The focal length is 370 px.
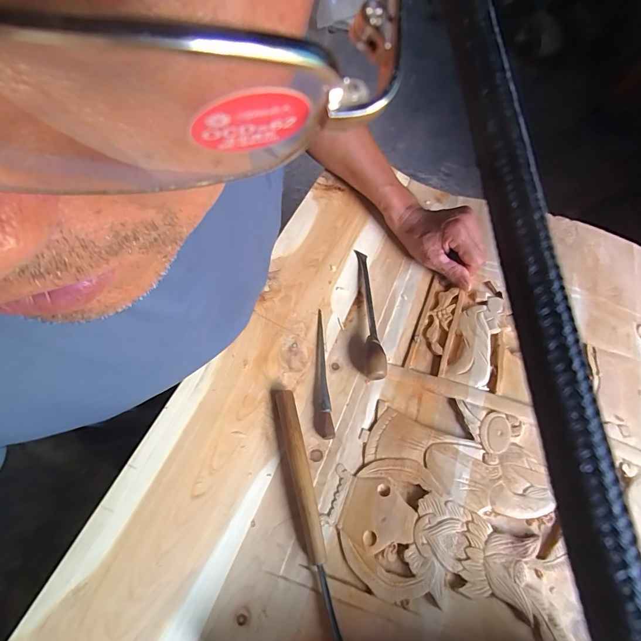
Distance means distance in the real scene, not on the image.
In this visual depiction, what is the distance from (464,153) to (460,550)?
145.4 cm

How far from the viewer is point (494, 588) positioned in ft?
1.042

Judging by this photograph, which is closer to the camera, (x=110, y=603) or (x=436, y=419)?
(x=110, y=603)

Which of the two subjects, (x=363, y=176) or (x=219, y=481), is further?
(x=363, y=176)

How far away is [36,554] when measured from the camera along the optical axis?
712 mm

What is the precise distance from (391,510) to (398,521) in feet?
0.036

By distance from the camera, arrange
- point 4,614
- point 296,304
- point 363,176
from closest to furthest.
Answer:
point 296,304, point 363,176, point 4,614

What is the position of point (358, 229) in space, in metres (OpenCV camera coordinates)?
(0.056, -0.133, 0.548)

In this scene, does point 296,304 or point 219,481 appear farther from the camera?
point 296,304

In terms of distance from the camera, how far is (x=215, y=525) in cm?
34.2

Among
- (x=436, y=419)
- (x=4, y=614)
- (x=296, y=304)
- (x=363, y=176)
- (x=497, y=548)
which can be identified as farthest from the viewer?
(x=4, y=614)

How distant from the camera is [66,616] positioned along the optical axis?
11.47 inches

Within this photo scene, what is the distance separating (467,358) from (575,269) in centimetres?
21.3

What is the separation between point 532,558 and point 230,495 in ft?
0.903

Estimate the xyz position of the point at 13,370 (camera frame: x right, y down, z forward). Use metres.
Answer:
(-0.176, 0.029, 0.215)

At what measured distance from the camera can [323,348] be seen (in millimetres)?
450

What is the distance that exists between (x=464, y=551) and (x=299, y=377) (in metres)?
0.227

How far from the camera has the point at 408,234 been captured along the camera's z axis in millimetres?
512

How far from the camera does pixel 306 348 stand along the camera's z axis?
0.445m

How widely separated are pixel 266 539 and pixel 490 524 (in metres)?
0.208

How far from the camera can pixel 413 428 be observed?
0.401 meters

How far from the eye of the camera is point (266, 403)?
40.3 centimetres

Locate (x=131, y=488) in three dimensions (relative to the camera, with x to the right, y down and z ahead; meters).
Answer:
(-0.170, 0.152, 0.337)
